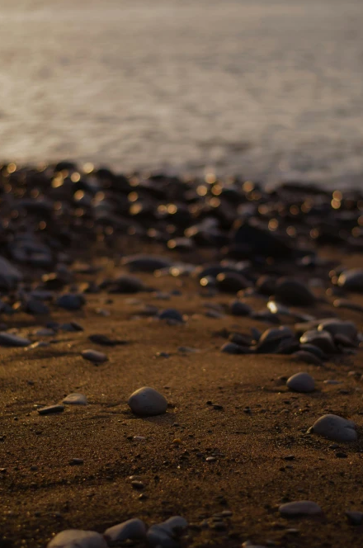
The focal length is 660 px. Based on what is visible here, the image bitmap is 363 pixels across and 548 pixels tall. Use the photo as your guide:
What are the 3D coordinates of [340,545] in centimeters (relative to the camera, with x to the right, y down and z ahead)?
(39, 66, 162)

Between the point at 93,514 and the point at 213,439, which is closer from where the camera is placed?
the point at 93,514

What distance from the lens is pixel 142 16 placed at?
2835 inches

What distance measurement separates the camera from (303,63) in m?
22.6

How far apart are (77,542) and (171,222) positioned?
4781 mm

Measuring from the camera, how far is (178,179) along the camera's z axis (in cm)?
832

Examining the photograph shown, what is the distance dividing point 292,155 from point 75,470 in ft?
28.6

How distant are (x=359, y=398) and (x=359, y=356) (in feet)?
2.08

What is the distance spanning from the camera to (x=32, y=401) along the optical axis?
96.4 inches

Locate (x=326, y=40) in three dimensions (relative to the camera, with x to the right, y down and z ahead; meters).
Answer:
(7.06, -11.40, 32.12)

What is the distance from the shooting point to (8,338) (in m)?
3.10

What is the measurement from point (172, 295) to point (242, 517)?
8.29 ft

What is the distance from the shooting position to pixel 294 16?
5803cm

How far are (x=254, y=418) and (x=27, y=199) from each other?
422 cm

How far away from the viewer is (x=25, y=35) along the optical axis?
4300 cm

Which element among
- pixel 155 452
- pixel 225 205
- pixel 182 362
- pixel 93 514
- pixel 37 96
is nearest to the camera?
pixel 93 514

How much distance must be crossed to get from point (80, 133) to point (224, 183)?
4398 mm

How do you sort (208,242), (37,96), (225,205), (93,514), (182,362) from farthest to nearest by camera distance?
(37,96) > (225,205) > (208,242) > (182,362) > (93,514)

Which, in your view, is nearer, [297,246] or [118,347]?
[118,347]

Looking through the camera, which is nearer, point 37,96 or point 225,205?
point 225,205

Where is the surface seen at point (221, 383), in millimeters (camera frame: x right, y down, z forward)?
(163, 446, 2696)

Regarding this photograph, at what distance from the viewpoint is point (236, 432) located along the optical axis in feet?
7.36

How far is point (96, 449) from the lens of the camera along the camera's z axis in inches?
81.8
